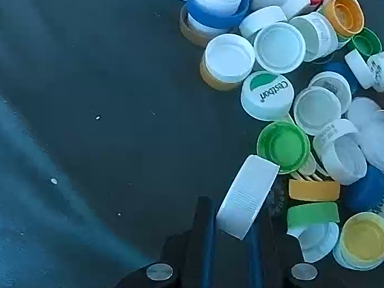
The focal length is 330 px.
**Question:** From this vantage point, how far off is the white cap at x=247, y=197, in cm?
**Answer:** 11.1 centimeters

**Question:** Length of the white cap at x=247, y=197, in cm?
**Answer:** 2.9 centimeters

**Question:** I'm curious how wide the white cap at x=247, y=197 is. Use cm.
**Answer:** 1.3 centimeters

